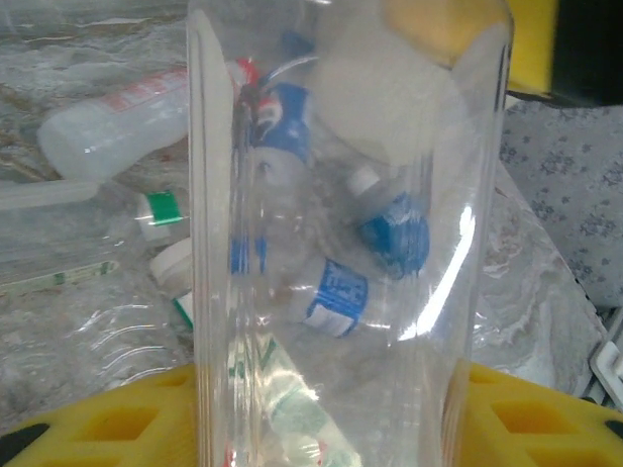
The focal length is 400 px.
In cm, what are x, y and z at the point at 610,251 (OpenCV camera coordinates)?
(47.1, 2.8, 61.2)

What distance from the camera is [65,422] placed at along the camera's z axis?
2.55 inches

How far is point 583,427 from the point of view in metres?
0.060

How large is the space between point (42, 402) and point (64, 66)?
26.2 centimetres

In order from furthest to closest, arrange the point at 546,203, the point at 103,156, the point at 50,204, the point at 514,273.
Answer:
1. the point at 546,203
2. the point at 514,273
3. the point at 50,204
4. the point at 103,156

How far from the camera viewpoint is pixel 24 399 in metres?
0.242

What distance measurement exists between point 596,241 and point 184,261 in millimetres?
642

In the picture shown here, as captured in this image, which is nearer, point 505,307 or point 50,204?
point 50,204

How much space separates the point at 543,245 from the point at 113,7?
24.19 inches

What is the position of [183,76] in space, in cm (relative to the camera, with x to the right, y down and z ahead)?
(-10.4, -12.8, 32.2)

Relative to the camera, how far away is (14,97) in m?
0.302

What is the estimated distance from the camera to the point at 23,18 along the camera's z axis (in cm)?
32.8

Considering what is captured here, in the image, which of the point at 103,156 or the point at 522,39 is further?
the point at 103,156

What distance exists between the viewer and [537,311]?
20.22 inches

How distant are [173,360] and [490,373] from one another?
258 mm

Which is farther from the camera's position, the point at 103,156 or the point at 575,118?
the point at 575,118

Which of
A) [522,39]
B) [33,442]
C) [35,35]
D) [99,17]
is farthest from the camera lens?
[99,17]

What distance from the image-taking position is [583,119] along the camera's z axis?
1.892 feet

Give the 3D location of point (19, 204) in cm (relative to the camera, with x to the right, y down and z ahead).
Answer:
(-20.5, -2.0, 27.8)

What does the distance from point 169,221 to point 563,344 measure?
1.705 feet

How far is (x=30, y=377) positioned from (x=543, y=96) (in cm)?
31.2

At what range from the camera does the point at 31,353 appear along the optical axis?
25.1 centimetres

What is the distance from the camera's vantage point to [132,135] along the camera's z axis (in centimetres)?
28.0
